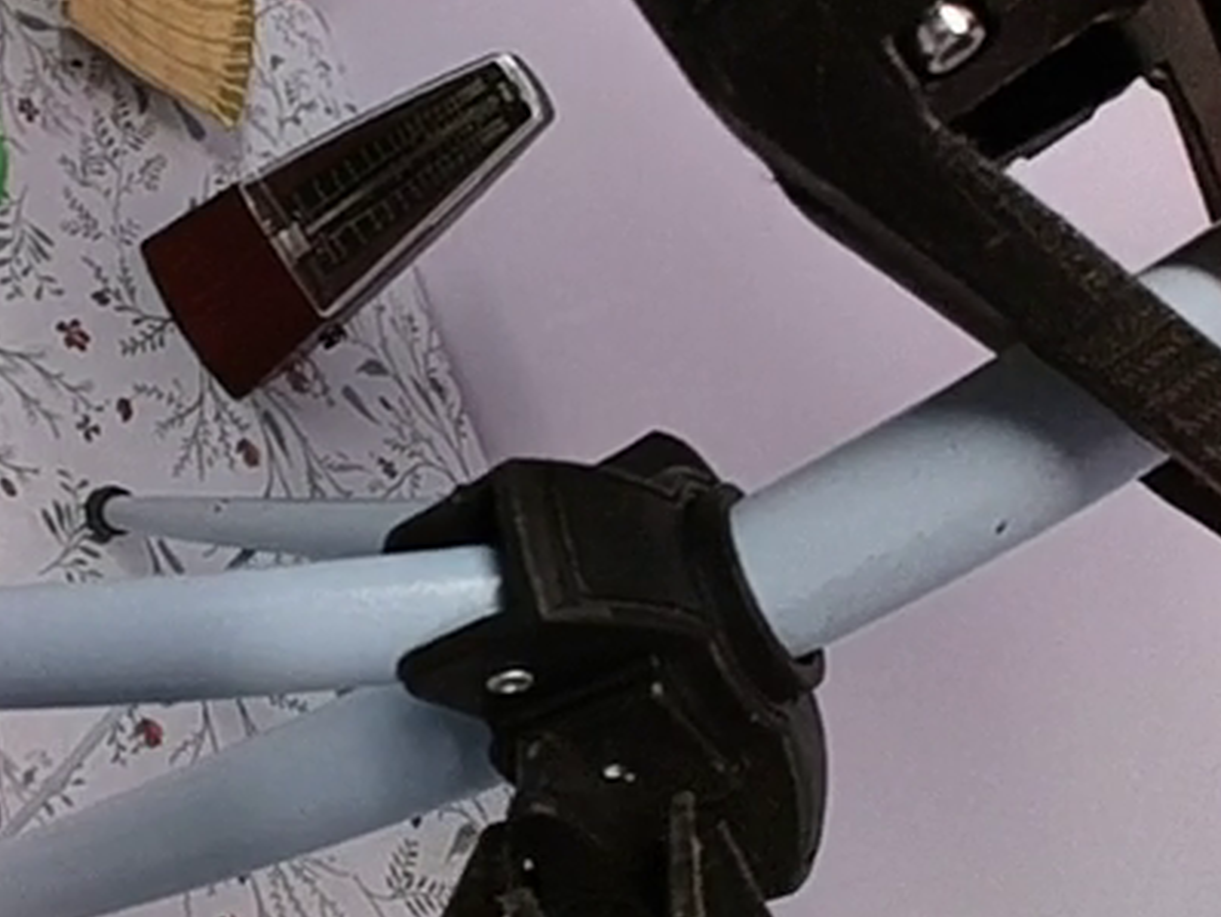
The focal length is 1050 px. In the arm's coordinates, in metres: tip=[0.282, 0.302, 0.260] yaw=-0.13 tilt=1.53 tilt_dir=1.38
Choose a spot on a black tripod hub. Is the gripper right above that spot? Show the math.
Black tripod hub: pixel (633, 657)
Spot straight below the gripper: (604, 863)
Offset right in the image ≈ -0.014 m (measured parallel to the ground, though from here the point appears right of the landing spot)
Offset up in the image ≈ 0.010 m
Image right, in the arm's axes = (cos(yaw), sin(yaw)) = (cos(-0.13), sin(-0.13)) = (0.992, -0.130)
Image up, in the arm's axes = (-sin(yaw), cos(yaw)) = (0.130, 0.992)
Move = offset right × image right + offset up × image up = -0.014 × (0.992, -0.130) + 0.010 × (0.130, 0.992) = (-0.013, 0.012) m
New position = tip + move = (0.282, 0.302) + (-0.013, 0.012) = (0.269, 0.314) m
Length of the move = √((-0.013)² + 0.012²) = 0.018 m
Lined up (within 0.02 m)? 0.018 < 0.02, so yes
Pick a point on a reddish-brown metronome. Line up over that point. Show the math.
Reddish-brown metronome: pixel (326, 228)
Spot straight below the gripper: (604, 863)
Offset right in the image ≈ 0.007 m (measured parallel to the ground, though from here the point appears left of the landing spot)
Offset up in the image ≈ 0.384 m
Image right, in the arm's axes = (cos(yaw), sin(yaw)) = (cos(-0.13), sin(-0.13)) = (0.992, -0.130)
Image up, in the arm's axes = (-sin(yaw), cos(yaw)) = (0.130, 0.992)
Move = offset right × image right + offset up × image up = 0.007 × (0.992, -0.130) + 0.384 × (0.130, 0.992) = (0.057, 0.380) m
New position = tip + move = (0.282, 0.302) + (0.057, 0.380) = (0.339, 0.682) m
Length of the move = √(0.057² + 0.380²) = 0.384 m
Lined up before the move (within 0.02 m)? 0.384 ≥ 0.02, so no
